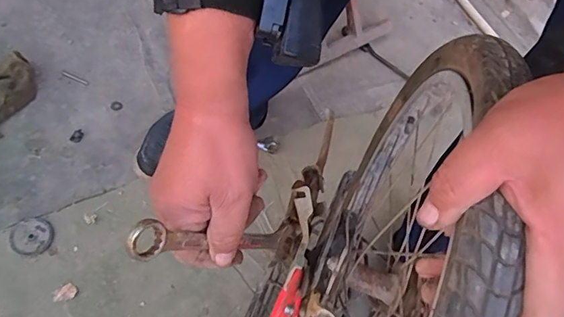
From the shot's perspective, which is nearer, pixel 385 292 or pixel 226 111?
pixel 226 111

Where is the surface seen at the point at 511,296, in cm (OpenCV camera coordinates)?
(10.6, 6.4, 21.5)

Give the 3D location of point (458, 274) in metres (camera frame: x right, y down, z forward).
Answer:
(0.085, 0.056, 0.225)

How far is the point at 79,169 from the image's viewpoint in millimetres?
771

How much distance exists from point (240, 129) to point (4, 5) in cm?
85.9

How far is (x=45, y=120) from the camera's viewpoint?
80.5 cm

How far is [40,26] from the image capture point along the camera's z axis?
2.981ft

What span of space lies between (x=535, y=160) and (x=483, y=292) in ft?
0.214

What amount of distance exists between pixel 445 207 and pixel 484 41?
162mm

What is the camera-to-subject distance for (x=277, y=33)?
30.4 centimetres

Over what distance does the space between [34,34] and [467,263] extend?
36.46 inches

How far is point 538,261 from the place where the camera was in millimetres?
213

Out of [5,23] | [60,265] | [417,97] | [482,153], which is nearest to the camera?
[482,153]

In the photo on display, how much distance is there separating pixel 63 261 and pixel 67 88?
0.330 metres

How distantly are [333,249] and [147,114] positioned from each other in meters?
0.566

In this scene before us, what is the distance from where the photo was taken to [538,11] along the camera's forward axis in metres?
1.211

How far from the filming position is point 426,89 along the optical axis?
46.5 cm

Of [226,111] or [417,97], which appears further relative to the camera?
[417,97]

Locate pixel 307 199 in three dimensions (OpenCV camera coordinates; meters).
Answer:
(0.023, 0.037, 0.420)

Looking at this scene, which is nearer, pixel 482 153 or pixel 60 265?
pixel 482 153

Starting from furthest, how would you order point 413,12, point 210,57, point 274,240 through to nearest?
point 413,12 → point 274,240 → point 210,57

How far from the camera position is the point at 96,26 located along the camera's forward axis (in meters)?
0.933

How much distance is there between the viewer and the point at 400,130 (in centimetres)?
54.7
